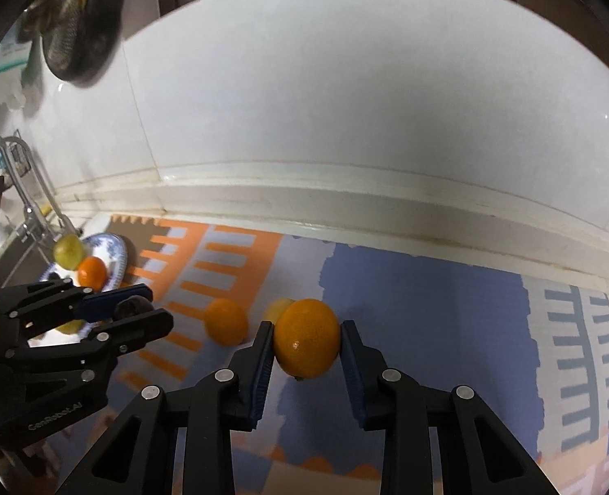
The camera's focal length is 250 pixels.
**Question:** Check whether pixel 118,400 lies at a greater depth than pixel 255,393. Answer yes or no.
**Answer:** yes

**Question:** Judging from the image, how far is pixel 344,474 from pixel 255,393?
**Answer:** 9.1 centimeters

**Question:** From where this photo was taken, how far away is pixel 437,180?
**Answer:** 20.1 centimeters

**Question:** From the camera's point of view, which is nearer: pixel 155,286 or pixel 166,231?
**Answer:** pixel 155,286

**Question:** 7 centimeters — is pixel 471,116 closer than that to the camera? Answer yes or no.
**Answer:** no

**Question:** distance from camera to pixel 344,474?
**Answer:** 9.6 centimeters

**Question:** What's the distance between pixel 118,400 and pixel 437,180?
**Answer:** 32.6 centimeters

